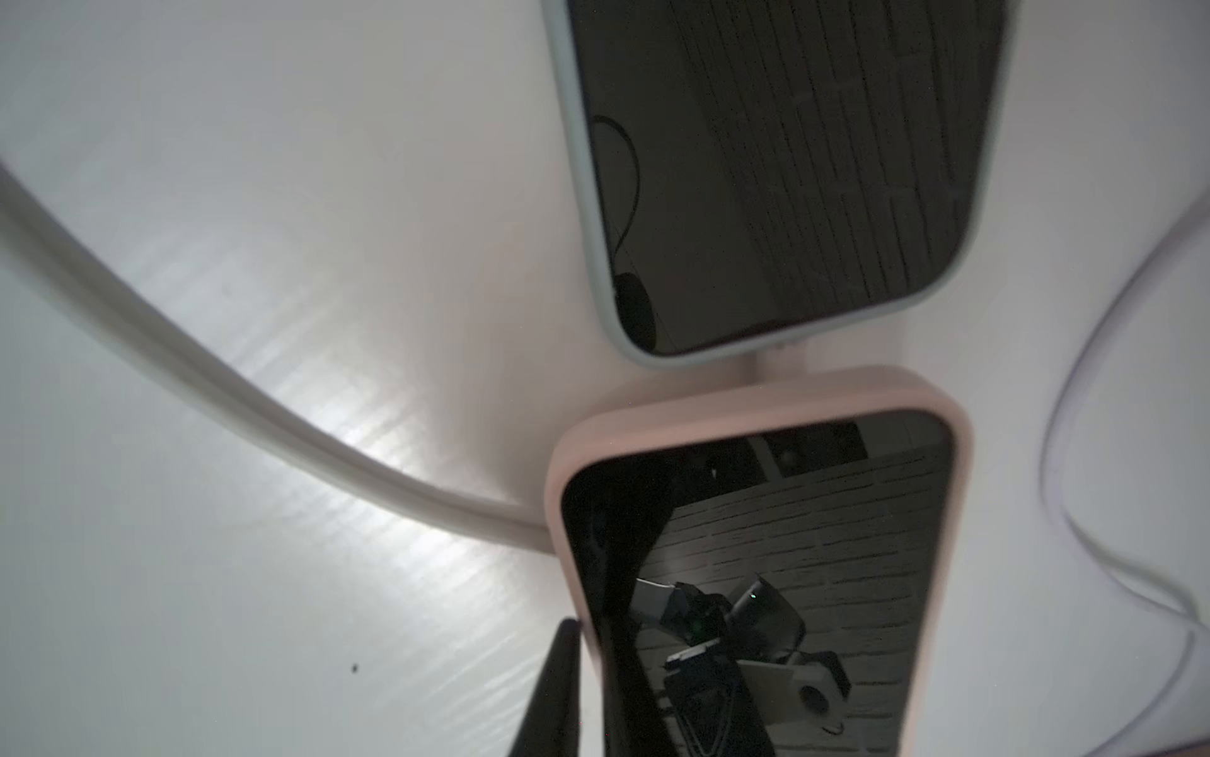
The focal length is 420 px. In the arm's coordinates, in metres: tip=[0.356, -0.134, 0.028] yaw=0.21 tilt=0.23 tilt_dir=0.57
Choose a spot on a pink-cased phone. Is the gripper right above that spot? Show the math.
Pink-cased phone: pixel (804, 400)
Where the gripper would land: (584, 572)
Error right in the image ~ 0.037 m
Error up in the image ~ 0.052 m
Image right, in the arm's axes = (cos(yaw), sin(yaw)) = (cos(0.21), sin(0.21)) = (0.978, 0.208)
Image up, in the arm's axes = (-sin(yaw), cos(yaw)) = (-0.208, 0.978)
Move = error right * image right + error up * image up = 0.037 * (0.978, 0.208) + 0.052 * (-0.208, 0.978) = (0.025, 0.059) m
New position = tip + move = (0.356, -0.134) + (0.025, 0.059) = (0.381, -0.075) m
Length of the move = sqrt(0.025**2 + 0.059**2) = 0.064 m
Lined up (within 0.02 m)? 0.064 >= 0.02, so no
